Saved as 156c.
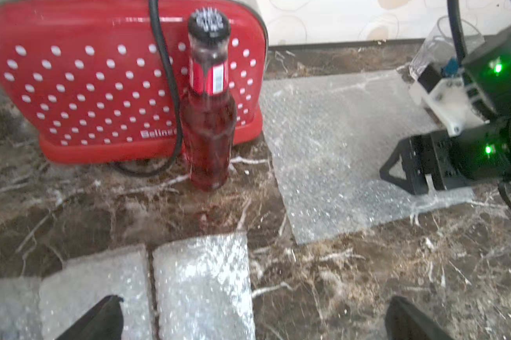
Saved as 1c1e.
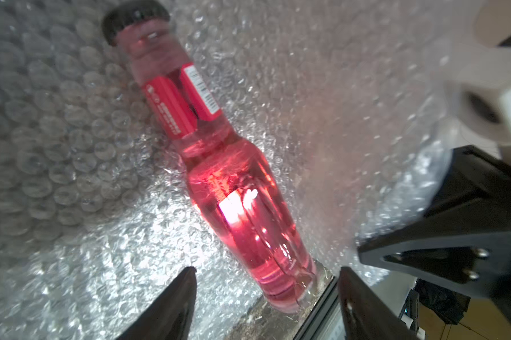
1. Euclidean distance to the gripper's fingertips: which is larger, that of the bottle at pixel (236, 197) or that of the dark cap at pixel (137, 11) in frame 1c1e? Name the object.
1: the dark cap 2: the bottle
1
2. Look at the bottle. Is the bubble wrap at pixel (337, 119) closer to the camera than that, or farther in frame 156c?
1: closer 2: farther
2
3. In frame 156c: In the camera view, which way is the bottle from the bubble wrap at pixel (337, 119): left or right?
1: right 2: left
2
